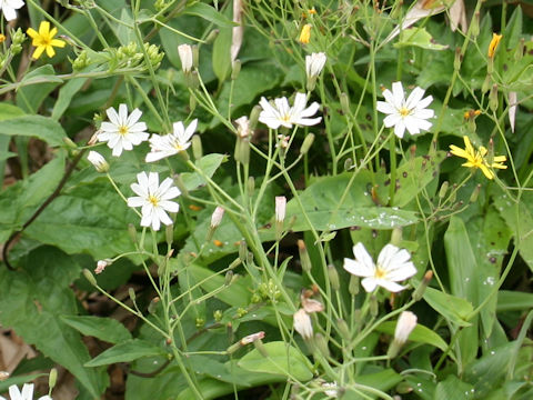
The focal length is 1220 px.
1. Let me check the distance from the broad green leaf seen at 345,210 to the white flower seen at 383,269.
127 millimetres
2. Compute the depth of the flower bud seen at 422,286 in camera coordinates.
380 millimetres
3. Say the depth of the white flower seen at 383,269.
373 millimetres
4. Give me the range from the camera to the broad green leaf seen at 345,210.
499 millimetres
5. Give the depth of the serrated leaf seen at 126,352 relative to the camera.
463 millimetres
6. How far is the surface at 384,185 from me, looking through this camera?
514 millimetres
